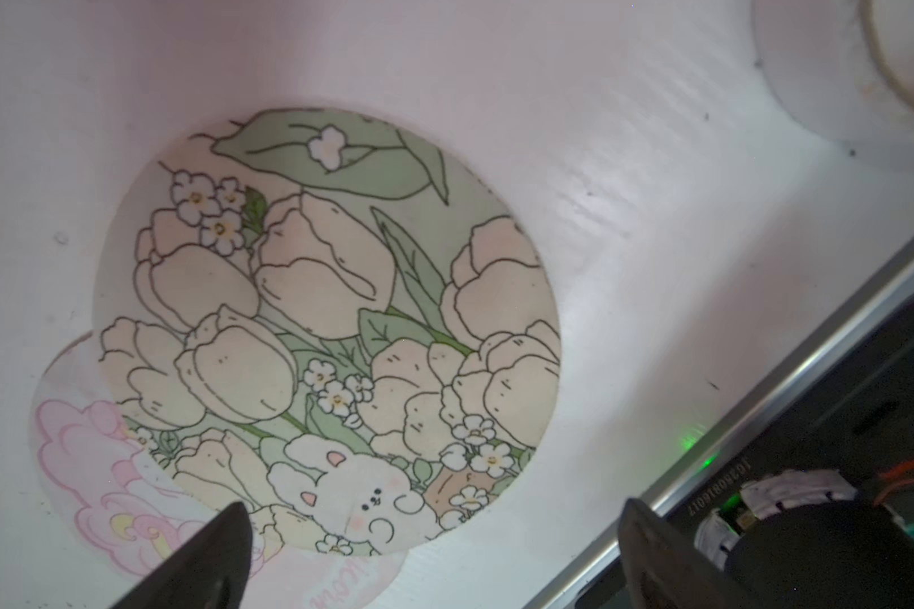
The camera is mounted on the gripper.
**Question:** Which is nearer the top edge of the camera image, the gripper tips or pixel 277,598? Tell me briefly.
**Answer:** The gripper tips are closer to the top edge than pixel 277,598.

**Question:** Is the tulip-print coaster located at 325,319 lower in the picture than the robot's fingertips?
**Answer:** No.

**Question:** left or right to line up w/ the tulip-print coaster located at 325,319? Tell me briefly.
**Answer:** That's left.

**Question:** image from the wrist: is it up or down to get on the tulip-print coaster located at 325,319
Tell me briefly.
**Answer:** Camera frame says up.

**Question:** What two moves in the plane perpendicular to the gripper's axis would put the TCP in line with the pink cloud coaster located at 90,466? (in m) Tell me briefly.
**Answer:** The gripper should go 0.169 meters left and 0.056 meters down.

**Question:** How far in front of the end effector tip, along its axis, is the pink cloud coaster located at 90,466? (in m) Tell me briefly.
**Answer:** 0.065 meters.

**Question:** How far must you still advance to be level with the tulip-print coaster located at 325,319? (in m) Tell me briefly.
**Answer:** About 0.062 meters.

